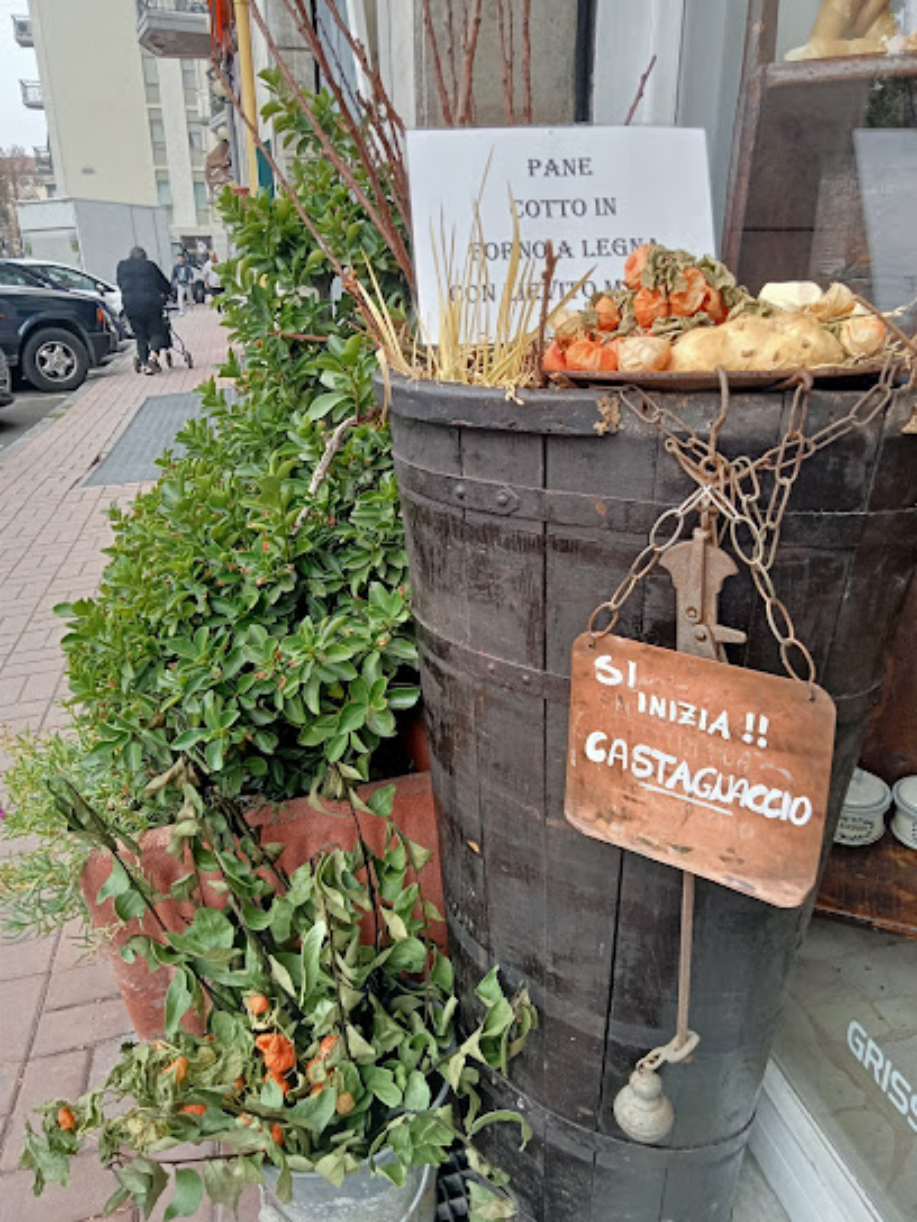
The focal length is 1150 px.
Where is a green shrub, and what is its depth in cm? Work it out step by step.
Location: (259, 553)
Edge pixels: (225, 789), (327, 115)
Span in the image = sqrt((327 - 225)^2 + (789 - 115)^2) = 682 px
Real span: about 89.1 cm
Depth = focal length * real span / span in the image = 1150 * 89.1 / 682 = 150.2 cm
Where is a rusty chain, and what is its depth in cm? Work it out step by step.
Location: (742, 495)
Edge pixels: (601, 636), (888, 360)
Span in the image = sqrt((888 - 601)^2 + (636 - 360)^2) = 398 px
Real span: about 32.3 cm
Depth = focal length * real span / span in the image = 1150 * 32.3 / 398 = 93.3 cm
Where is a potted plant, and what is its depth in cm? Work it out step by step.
Location: (288, 1029)
Edge pixels: (50, 1101), (522, 1043)
Span in the image = sqrt((522 - 50)^2 + (1101 - 1043)^2) = 476 px
Real span: about 52.6 cm
Depth = focal length * real span / span in the image = 1150 * 52.6 / 476 = 127.1 cm
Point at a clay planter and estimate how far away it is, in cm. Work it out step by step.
Location: (279, 832)
Edge pixels: (109, 944), (428, 791)
Span in the image = sqrt((428 - 109)^2 + (944 - 791)^2) = 354 px
Real span: about 47.5 cm
Depth = focal length * real span / span in the image = 1150 * 47.5 / 354 = 154.3 cm
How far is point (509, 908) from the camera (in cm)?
117.8
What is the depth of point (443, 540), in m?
1.09
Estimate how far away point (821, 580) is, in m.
0.96
